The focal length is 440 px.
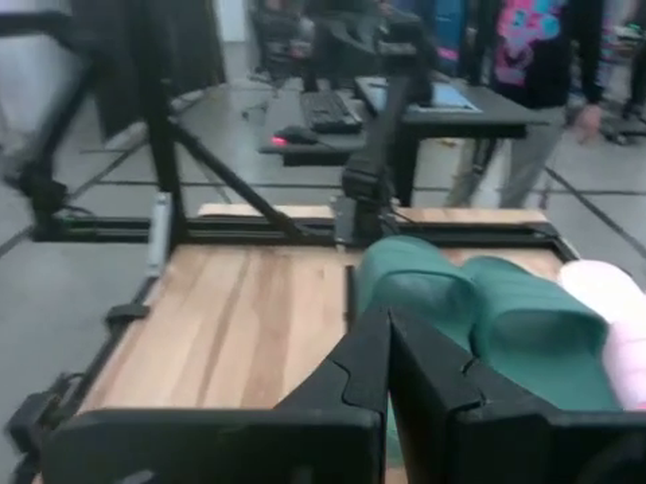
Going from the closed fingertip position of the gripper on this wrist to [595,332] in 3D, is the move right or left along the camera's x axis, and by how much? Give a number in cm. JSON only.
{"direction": "right", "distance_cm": 20.7}

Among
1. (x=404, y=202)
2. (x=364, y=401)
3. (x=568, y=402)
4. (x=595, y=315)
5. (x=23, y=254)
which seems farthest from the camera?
(x=23, y=254)

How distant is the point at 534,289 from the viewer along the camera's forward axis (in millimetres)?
362

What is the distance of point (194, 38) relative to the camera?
14.901 feet

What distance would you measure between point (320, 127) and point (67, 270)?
168.3cm

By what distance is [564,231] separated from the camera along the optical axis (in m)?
2.651

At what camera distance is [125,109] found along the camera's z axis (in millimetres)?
3601

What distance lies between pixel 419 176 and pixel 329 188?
736 mm

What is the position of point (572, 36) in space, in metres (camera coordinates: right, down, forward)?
(0.944, -0.776, 1.596)

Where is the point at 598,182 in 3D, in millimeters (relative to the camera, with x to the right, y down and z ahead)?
(2174, -472, 3326)

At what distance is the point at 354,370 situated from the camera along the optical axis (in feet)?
0.229

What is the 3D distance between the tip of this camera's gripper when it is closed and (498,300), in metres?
0.278

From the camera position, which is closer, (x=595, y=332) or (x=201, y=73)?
(x=595, y=332)

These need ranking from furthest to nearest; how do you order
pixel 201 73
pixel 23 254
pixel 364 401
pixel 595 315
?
pixel 201 73 → pixel 23 254 → pixel 595 315 → pixel 364 401

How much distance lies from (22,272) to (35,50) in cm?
232.3

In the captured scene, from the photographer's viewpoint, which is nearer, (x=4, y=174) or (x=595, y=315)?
(x=595, y=315)

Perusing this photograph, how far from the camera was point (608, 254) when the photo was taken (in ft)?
7.935

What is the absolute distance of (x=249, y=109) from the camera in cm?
499.8

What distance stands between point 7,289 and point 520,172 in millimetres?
2458

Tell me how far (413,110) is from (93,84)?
2.497ft

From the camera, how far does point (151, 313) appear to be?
664 millimetres

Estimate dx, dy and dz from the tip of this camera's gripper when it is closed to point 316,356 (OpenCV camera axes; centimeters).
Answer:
(-2.3, 13.5, 47.8)

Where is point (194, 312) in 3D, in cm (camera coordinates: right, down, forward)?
(-19.3, 10.7, 66.8)

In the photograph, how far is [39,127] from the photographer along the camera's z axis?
78.7 centimetres

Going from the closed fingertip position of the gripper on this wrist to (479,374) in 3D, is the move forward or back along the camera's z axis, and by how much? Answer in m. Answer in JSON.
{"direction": "back", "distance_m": 0.041}

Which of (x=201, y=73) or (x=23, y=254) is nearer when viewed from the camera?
(x=23, y=254)
